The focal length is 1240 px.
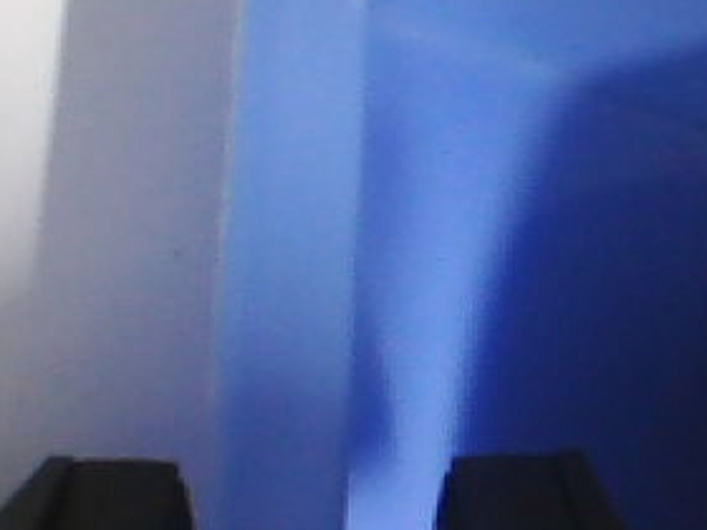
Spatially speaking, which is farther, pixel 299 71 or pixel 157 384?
pixel 157 384

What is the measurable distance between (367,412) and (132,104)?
0.155 feet

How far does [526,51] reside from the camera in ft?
0.558

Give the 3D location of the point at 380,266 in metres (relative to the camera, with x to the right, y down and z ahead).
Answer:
(0.003, 0.000, 0.158)

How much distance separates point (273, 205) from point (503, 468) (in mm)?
33

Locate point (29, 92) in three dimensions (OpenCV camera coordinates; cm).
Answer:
(-3.7, -2.0, 14.0)

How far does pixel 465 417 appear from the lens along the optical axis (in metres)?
0.160

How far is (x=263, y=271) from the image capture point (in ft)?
0.387

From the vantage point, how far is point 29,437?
0.453 feet

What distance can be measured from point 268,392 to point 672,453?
8.0cm

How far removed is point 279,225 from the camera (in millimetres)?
118

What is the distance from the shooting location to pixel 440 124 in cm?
16.5

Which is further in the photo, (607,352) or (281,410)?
(607,352)

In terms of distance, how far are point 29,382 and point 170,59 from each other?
4.2cm

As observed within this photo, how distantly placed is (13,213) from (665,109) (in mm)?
96

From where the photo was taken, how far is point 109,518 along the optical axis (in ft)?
0.324

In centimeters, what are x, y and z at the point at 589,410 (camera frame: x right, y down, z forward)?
(3.2, 2.0, 17.0)

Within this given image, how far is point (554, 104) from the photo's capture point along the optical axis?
0.174 m

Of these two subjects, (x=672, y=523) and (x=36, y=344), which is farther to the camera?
(x=672, y=523)

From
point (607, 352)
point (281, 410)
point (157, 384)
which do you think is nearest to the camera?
point (281, 410)

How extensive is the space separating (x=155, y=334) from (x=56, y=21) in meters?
0.038

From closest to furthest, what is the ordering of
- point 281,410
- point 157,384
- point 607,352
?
1. point 281,410
2. point 157,384
3. point 607,352

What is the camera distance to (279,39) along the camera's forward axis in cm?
12.0
